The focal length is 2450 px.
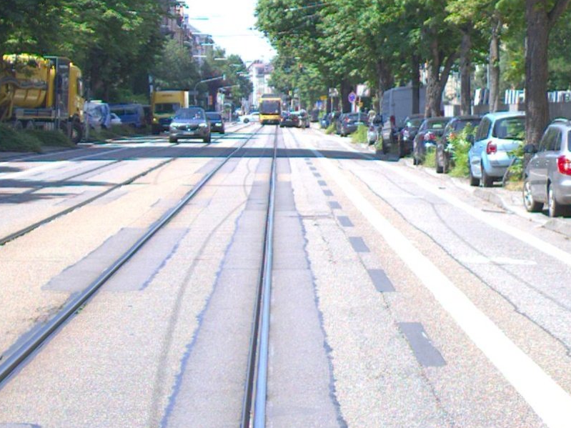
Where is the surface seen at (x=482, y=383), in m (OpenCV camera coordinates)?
(1.08, 0.93, 13.49)

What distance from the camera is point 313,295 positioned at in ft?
65.1

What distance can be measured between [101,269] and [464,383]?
975cm

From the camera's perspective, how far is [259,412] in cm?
1224

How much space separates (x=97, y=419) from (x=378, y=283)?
9.36 metres

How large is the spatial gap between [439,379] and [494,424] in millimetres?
1893

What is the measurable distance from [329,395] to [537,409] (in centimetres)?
114

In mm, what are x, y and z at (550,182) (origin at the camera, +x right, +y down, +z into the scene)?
(4308, -510, 39720)

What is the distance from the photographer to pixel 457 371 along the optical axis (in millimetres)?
13985

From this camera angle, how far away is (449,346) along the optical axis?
1547cm

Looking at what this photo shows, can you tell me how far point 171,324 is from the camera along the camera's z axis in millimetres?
17112

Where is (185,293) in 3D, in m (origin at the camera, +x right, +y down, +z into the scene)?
(-0.82, 0.64, 20.07)

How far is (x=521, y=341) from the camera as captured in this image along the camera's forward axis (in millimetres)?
16162

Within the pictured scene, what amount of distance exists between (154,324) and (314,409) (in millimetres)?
4848

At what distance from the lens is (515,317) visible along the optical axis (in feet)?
59.5

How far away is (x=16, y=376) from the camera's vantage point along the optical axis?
13852 millimetres

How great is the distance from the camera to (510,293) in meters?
20.7

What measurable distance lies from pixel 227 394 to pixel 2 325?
14.1ft
